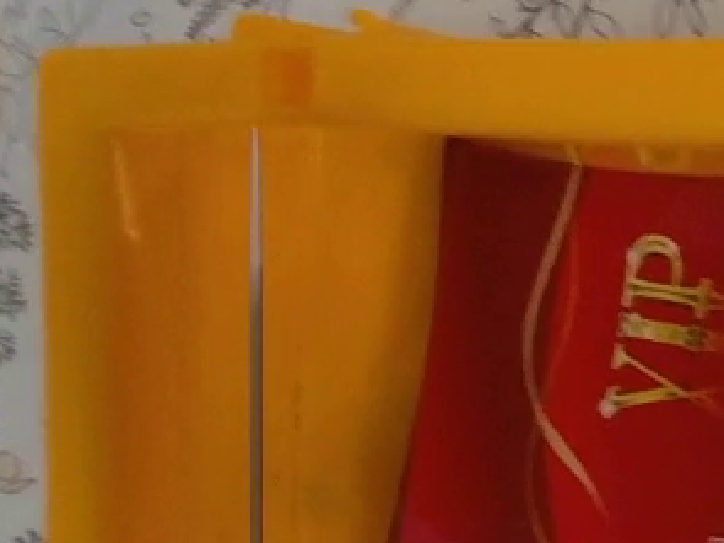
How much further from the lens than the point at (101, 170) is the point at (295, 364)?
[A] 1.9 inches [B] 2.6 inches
[B] 2.6 inches
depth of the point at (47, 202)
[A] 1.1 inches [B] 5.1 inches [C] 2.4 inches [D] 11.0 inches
[B] 5.1 inches
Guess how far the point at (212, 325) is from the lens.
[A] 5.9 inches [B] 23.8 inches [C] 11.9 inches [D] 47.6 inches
[A] 5.9 inches
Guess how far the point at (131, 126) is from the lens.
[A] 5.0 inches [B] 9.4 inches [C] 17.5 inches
[A] 5.0 inches
